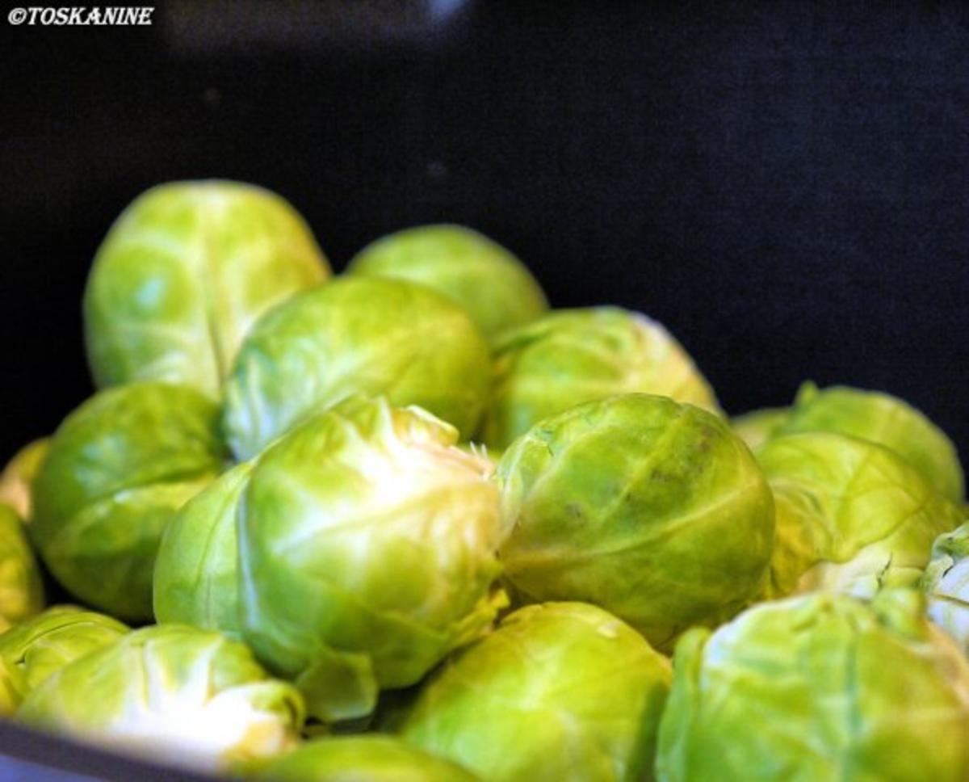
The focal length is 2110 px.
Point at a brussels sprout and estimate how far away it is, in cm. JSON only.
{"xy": [367, 552], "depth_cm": 22.1}
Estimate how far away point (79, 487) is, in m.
0.298
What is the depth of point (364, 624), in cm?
22.2
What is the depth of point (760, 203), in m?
0.327
